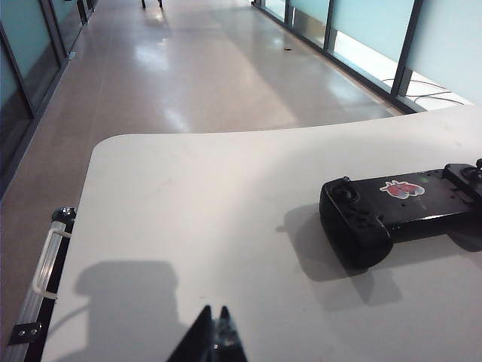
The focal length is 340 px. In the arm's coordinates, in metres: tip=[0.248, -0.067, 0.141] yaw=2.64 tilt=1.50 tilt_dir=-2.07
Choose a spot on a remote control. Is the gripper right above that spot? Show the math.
Remote control: at (399, 216)
Where the gripper would land: below the image
Error right in the image ~ 0.164 m
Error up in the image ~ 0.233 m
Image right, in the arm's axes = (cos(yaw), sin(yaw)) = (cos(2.64), sin(2.64)) = (-0.877, 0.481)
Image up, in the arm's axes = (-sin(yaw), cos(yaw)) = (-0.481, -0.877)
Move = error right * image right + error up * image up = 0.164 * (-0.877, 0.481) + 0.233 * (-0.481, -0.877) = (-0.256, -0.125) m
Goal = tip + move = (0.248, -0.067) + (-0.256, -0.125) = (-0.008, -0.192) m
Length of the move = sqrt((-0.256)**2 + (-0.125)**2) = 0.285 m
Lined up (within 0.02 m)? 0.285 >= 0.02, so no
